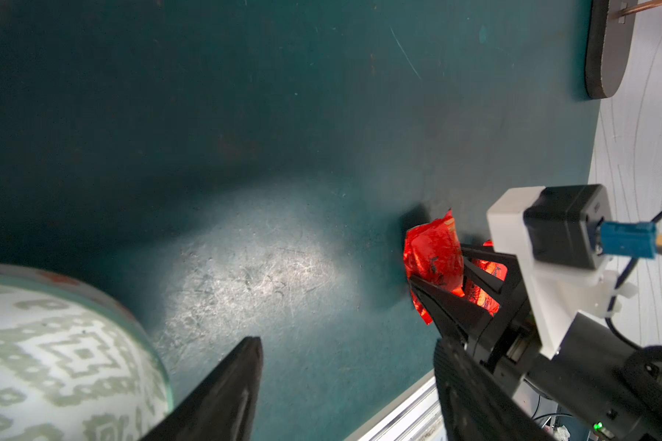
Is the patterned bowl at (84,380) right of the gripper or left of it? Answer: left
